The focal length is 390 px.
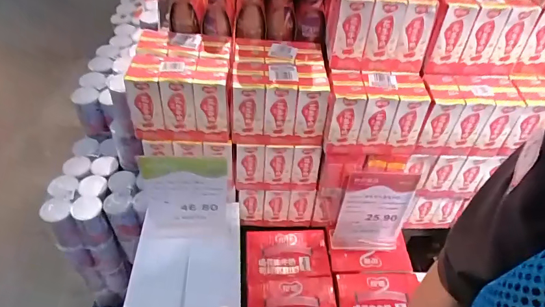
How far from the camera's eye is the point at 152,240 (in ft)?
2.485

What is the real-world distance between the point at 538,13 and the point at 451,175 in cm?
33.4

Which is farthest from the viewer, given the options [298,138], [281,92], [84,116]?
[84,116]

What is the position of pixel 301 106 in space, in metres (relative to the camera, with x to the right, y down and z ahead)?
(0.050, -0.081, 0.682)

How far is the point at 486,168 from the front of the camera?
78.4 centimetres

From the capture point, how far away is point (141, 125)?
0.702 metres

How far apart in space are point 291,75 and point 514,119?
1.334 ft

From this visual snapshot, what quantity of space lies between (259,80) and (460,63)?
0.367 meters

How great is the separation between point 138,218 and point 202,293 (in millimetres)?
301

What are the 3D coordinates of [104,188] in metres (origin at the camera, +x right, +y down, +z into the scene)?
(-0.402, 0.083, 0.963)

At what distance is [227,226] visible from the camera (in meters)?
0.814

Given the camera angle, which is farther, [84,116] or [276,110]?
[84,116]

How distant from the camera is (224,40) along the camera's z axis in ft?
2.428

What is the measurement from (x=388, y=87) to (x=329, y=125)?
12.3 centimetres

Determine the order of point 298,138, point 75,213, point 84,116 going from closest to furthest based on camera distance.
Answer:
point 298,138 < point 75,213 < point 84,116

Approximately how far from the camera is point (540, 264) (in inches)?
8.93

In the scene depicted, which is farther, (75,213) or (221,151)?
(75,213)

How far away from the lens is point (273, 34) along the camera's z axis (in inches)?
30.54

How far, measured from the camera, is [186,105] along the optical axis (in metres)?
0.676

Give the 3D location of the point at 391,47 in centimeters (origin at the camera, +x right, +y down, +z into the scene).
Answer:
(20.8, -18.5, 67.3)

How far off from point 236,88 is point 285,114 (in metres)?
0.100

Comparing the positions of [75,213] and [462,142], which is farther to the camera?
[75,213]

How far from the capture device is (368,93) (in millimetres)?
648
